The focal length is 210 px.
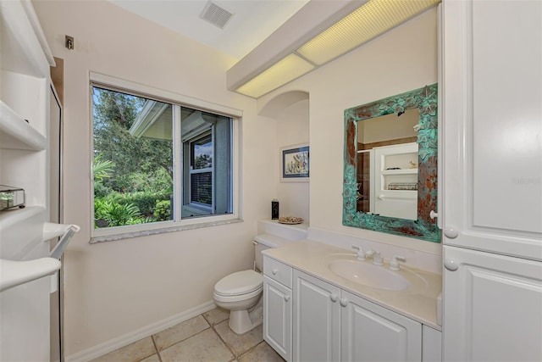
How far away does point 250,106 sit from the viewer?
2.55 metres

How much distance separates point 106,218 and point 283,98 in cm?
207

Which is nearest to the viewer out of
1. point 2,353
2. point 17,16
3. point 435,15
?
point 2,353

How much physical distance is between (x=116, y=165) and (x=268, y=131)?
5.42 ft

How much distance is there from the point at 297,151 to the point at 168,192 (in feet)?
4.82

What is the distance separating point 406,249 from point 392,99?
3.39ft

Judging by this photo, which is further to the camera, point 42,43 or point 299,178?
point 299,178

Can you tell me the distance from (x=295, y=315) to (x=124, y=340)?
145cm

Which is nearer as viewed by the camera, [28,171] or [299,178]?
[28,171]

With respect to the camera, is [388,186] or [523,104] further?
[388,186]

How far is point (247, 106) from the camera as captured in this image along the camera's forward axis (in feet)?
8.31

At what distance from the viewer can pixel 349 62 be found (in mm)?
1707

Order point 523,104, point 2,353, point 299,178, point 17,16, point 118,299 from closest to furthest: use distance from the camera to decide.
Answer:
point 2,353, point 17,16, point 523,104, point 118,299, point 299,178

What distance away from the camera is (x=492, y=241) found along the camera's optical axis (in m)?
0.71

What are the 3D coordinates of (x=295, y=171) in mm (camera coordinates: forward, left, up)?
(2529, -290, 112)

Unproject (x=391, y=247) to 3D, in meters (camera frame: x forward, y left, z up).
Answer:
(1.46, -0.84, -0.47)

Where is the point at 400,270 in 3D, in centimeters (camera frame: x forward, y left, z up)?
(132, -82, -56)

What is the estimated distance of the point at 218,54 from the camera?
2.27 m

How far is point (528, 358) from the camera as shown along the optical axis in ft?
2.15

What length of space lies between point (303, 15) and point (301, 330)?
2.14 meters

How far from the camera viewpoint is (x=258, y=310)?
2.09 m

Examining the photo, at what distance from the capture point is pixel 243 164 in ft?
8.11

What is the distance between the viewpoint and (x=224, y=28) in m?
1.92
